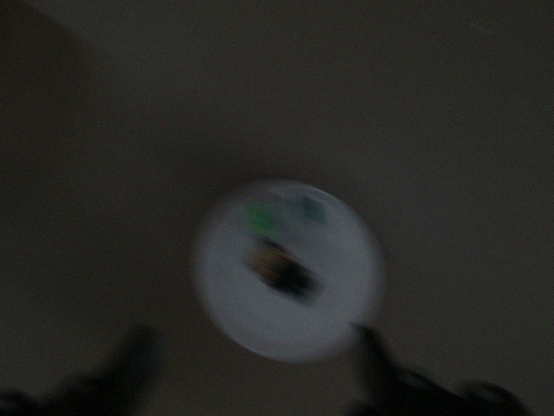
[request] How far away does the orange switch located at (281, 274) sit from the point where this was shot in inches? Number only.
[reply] 13.0
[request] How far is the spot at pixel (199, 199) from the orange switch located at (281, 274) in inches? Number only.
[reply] 4.9
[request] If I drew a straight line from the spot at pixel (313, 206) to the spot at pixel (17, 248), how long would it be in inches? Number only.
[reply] 14.5
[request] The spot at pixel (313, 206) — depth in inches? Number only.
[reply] 12.7
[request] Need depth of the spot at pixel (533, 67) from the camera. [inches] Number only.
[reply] 12.2
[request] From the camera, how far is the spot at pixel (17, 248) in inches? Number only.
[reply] 16.0
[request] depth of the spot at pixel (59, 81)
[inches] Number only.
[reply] 15.1
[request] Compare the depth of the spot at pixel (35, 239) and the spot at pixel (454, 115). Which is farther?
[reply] spot at pixel (35, 239)
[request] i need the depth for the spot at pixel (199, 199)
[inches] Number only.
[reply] 14.5
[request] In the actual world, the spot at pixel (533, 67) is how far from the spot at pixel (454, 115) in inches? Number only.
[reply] 3.1
